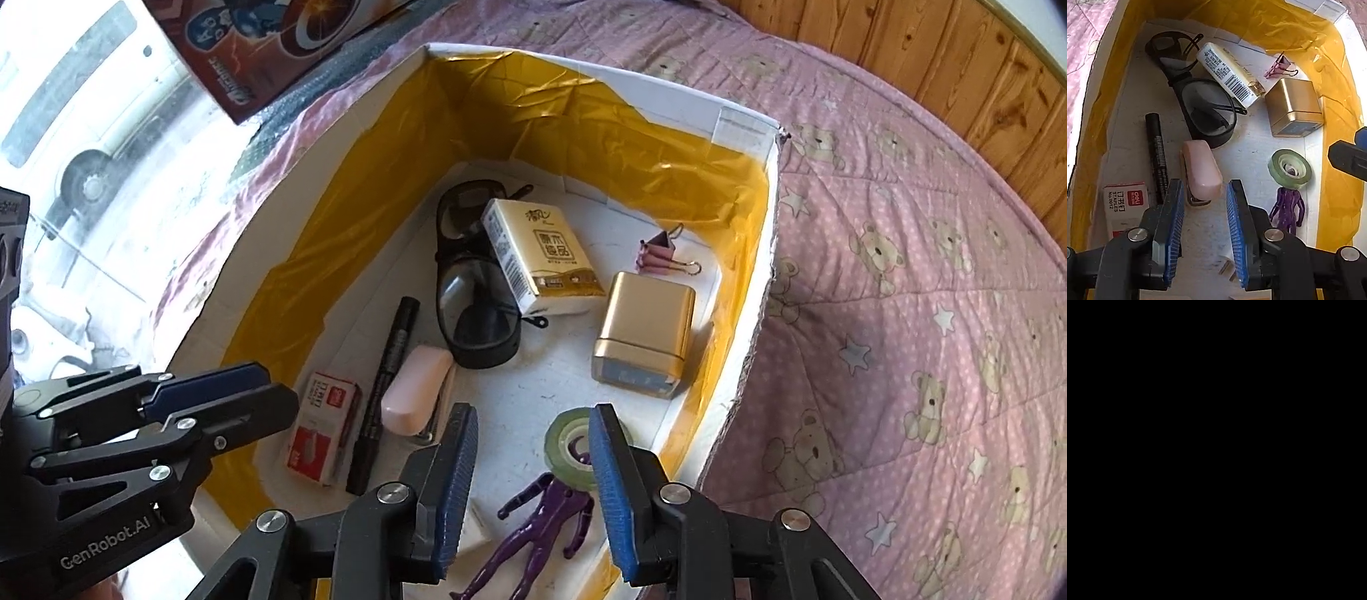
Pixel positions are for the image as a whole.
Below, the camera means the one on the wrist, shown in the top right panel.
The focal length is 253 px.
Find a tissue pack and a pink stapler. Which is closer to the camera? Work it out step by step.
Tissue pack: pixel (1228, 77), depth ≈ 24.4 cm
Pink stapler: pixel (1203, 169), depth ≈ 20.3 cm
Comparison: 20.3 < 24.4
Closer: pink stapler
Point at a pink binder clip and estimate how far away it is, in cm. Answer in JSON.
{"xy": [1280, 69], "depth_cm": 29.9}
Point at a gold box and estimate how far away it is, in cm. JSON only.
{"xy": [1295, 105], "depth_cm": 25.1}
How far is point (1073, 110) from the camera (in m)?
0.23
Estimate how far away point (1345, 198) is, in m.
0.21
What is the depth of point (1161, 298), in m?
0.18
